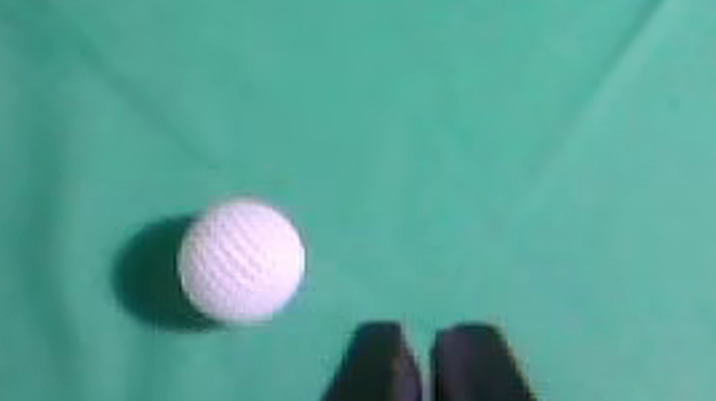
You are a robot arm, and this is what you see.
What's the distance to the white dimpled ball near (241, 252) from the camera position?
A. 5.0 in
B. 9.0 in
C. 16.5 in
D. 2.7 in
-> C
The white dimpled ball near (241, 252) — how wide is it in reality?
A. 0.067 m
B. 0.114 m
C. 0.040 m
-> C
